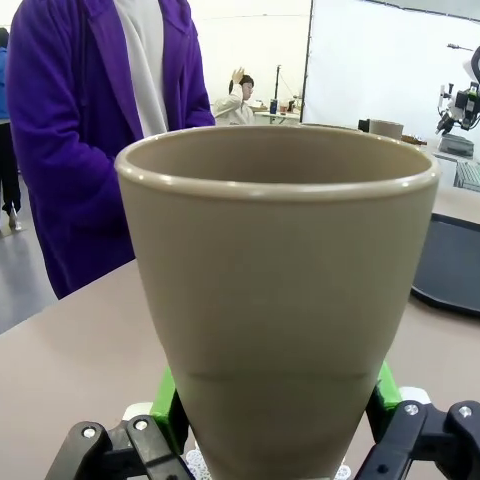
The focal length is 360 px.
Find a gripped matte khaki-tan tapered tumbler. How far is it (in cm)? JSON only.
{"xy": [279, 235], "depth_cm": 5.7}
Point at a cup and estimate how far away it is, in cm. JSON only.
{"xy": [395, 129], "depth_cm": 81.5}
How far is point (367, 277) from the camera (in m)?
0.06
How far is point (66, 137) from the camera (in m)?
0.46
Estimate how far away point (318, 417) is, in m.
0.09
